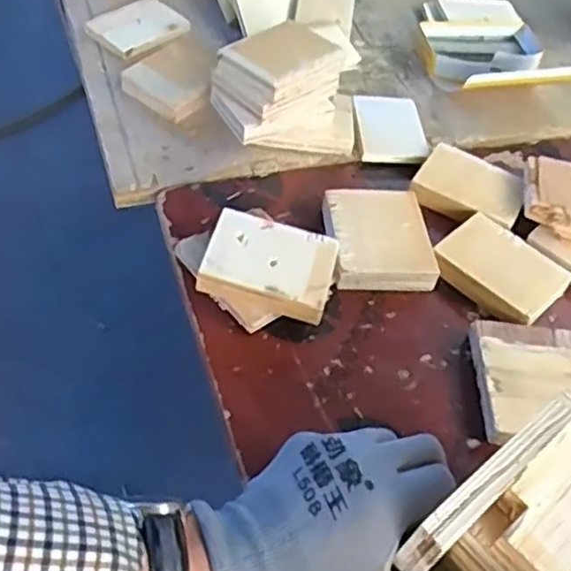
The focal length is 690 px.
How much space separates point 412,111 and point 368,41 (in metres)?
0.134

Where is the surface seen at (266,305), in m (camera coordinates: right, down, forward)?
(-0.013, 0.014, 0.478)

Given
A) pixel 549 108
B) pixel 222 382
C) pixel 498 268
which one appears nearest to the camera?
pixel 222 382

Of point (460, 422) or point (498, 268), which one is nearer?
point (460, 422)

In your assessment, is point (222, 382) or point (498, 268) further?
point (498, 268)

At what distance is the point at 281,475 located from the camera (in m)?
0.381

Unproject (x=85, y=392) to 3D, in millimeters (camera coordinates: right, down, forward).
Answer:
(-374, 198, 1287)

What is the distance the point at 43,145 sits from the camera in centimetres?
140.9

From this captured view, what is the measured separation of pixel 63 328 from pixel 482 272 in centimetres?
95.0

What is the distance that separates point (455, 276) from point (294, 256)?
0.435 feet

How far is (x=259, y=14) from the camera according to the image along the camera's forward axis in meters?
0.730

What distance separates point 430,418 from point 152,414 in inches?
35.36

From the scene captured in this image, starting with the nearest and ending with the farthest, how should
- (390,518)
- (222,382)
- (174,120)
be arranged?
(390,518), (222,382), (174,120)

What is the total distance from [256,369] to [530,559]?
0.211 m

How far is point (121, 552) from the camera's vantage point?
12.19 inches

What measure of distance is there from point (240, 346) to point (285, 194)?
16.1 cm

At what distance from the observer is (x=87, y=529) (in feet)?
1.017

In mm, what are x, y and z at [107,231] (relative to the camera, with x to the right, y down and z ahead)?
(-350, -107, 1349)

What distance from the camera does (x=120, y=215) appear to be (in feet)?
4.426

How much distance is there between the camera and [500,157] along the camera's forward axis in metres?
0.658

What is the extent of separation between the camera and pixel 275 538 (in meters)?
0.355

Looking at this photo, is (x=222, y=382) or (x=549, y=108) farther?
(x=549, y=108)

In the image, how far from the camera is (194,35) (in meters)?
0.714
